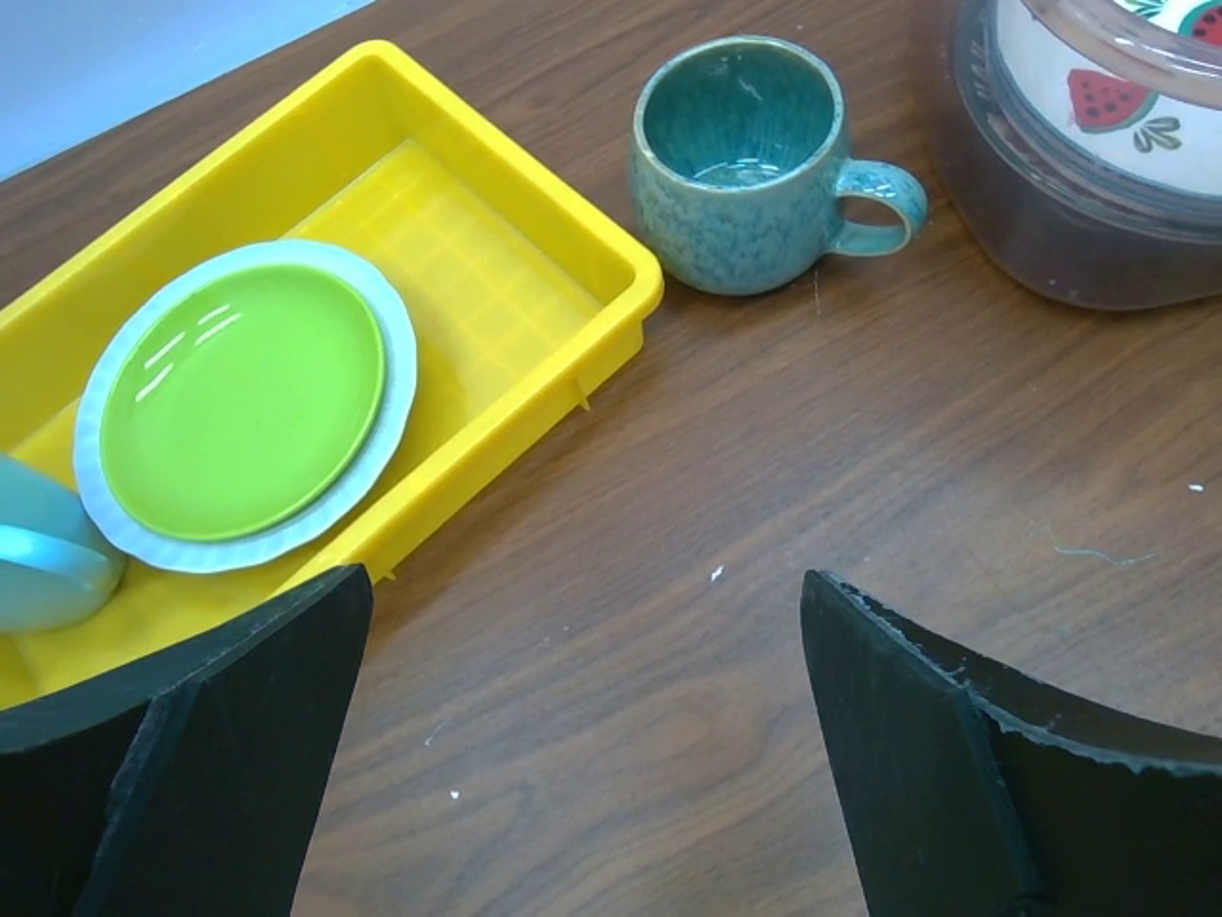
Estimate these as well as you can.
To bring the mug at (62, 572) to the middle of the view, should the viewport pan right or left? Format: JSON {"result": "left"}
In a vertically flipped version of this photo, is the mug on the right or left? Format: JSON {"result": "left"}
